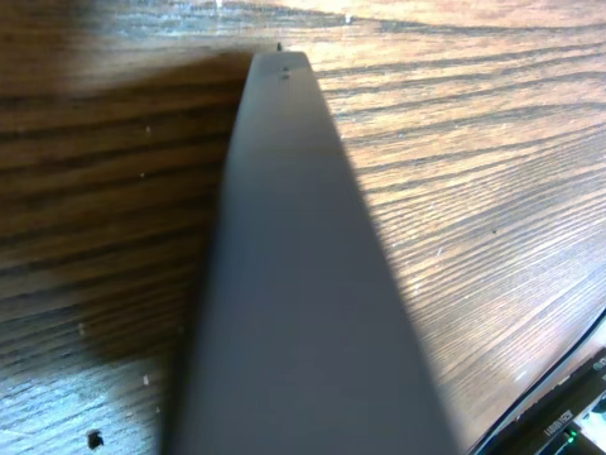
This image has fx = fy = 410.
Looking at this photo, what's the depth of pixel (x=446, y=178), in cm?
Depth: 11.3 centimeters.
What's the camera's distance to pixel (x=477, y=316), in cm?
Pixel (x=477, y=316) sits about 18.9 centimeters away.
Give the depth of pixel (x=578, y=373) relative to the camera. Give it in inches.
16.9 inches from the camera.
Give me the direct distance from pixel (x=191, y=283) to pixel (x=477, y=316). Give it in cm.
The distance is about 15.1 centimeters.
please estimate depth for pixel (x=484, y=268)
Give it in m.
Around 0.163 meters.
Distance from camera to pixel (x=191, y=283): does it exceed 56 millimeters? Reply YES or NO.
YES
